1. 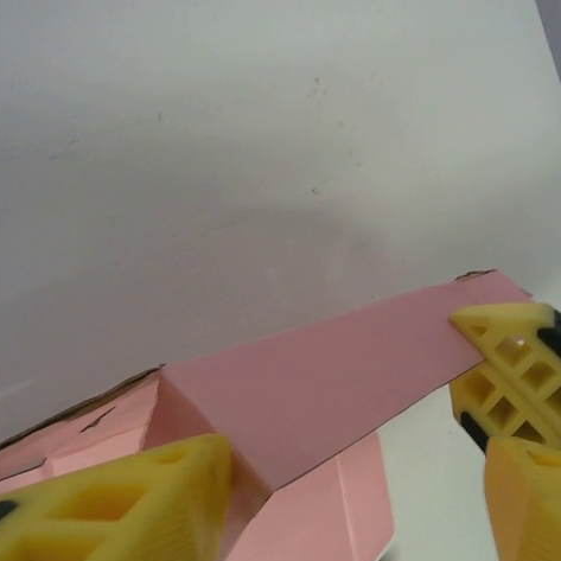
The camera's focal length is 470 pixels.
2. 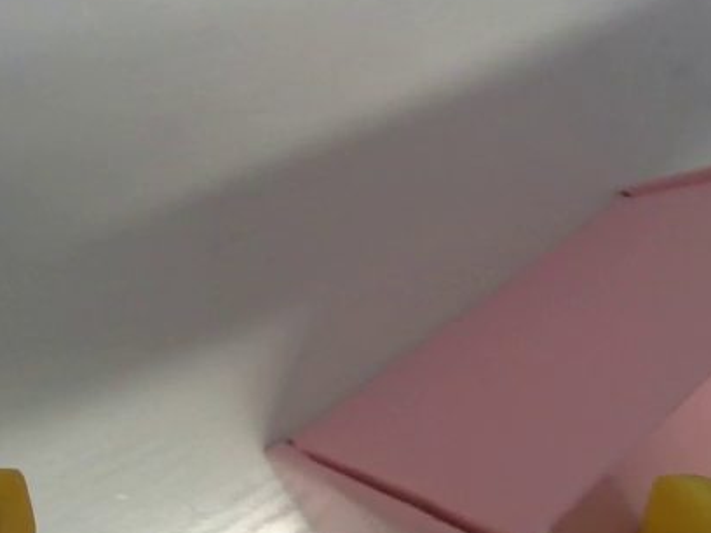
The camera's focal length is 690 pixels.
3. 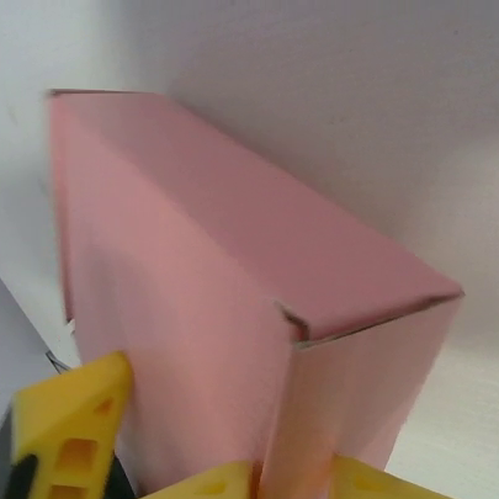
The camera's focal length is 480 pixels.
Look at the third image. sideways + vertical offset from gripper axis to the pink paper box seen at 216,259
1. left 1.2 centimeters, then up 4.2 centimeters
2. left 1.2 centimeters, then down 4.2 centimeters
1.
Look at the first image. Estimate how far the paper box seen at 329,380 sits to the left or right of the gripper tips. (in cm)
Left 0.7 centimeters
